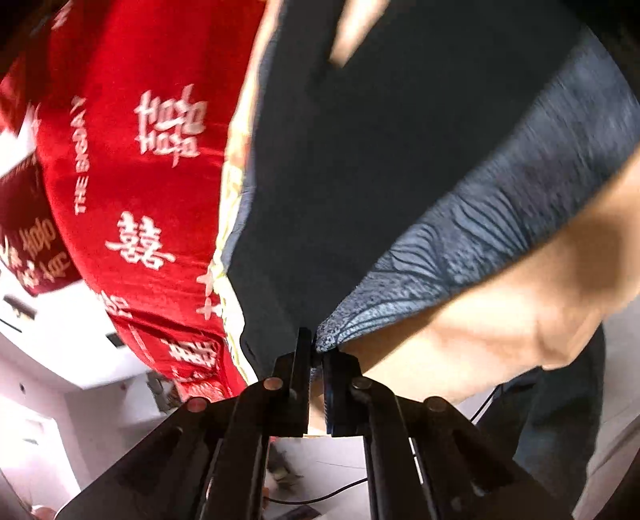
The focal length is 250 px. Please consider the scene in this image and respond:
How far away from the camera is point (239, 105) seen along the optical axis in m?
0.348

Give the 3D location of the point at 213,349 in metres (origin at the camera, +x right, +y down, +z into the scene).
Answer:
(-0.534, 0.414, 1.196)

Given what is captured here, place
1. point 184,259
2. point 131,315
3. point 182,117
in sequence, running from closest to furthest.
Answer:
point 182,117, point 184,259, point 131,315

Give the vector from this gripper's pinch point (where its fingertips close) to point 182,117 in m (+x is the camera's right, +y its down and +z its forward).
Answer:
(-0.239, -0.317, 0.206)

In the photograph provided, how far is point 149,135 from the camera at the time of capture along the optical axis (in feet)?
1.143

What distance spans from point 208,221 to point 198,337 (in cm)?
74.1

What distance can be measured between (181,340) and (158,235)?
28.83 inches

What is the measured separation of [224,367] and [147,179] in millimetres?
1009

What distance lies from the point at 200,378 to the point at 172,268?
3.877ft

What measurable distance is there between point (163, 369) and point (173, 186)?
146.3 cm

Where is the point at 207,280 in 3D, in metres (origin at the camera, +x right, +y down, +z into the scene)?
(-0.337, 0.028, 0.731)

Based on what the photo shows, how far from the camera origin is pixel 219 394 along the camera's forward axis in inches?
55.33

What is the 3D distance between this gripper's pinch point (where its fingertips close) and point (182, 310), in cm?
88.2

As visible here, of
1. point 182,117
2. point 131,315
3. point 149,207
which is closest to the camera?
point 182,117

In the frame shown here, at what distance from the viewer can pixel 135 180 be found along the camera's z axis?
42.1 centimetres

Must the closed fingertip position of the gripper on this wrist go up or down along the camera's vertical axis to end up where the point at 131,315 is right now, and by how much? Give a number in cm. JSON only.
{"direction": "down", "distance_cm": 14.7}

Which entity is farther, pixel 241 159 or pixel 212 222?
pixel 212 222

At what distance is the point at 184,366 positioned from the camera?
4.441ft

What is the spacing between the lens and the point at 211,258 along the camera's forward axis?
2.167 feet

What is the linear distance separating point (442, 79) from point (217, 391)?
175.7 cm

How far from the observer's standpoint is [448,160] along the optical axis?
3.64 inches

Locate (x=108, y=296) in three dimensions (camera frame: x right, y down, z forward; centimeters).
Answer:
(-78.0, 9.5, 69.0)

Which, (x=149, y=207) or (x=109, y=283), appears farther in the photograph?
(x=109, y=283)

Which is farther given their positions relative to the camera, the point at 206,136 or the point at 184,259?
the point at 184,259

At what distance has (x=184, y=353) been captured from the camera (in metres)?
1.205

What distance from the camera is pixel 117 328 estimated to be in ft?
2.940

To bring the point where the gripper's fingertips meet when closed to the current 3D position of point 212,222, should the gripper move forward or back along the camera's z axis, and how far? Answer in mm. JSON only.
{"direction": "forward", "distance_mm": 435}
